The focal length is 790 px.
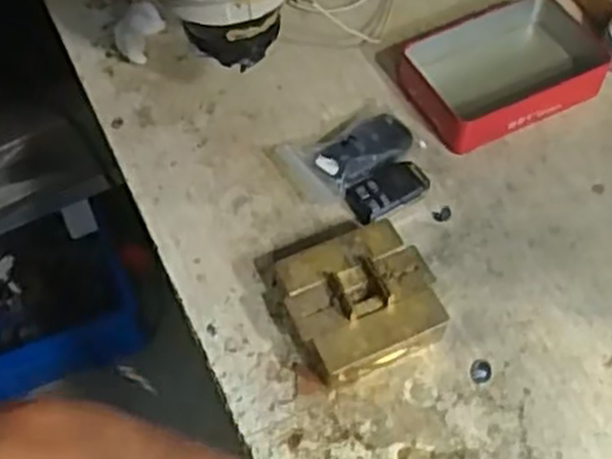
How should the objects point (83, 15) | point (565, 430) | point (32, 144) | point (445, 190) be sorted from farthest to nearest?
point (32, 144)
point (83, 15)
point (445, 190)
point (565, 430)

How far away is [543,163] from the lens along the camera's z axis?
0.555m

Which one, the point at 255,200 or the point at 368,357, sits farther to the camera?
the point at 255,200

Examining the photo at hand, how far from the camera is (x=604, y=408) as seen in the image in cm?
45.6

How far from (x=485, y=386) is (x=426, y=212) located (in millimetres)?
123

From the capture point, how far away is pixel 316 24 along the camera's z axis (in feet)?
2.065

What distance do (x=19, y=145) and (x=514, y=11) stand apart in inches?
26.23

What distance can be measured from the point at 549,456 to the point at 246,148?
28.3cm

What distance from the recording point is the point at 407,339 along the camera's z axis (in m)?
0.454

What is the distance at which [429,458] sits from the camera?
44.5cm

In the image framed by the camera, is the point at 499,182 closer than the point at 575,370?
No

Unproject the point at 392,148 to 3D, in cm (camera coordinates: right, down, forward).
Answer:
(5.9, -5.5, 53.8)

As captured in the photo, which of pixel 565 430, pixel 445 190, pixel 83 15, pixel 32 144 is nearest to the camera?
pixel 565 430

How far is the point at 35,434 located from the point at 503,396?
370 millimetres

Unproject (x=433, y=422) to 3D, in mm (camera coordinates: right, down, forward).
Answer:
(73, 111, 457)

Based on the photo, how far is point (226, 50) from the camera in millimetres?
473

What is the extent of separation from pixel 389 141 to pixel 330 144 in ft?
0.137

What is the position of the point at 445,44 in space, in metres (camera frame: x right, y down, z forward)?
(0.105, -0.138, 0.590)

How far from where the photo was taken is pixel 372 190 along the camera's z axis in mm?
525

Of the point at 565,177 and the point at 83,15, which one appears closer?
the point at 565,177

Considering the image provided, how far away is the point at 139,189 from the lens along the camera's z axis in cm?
55.2

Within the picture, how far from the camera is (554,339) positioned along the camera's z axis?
0.483 m

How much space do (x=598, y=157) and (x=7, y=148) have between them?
74.9 centimetres
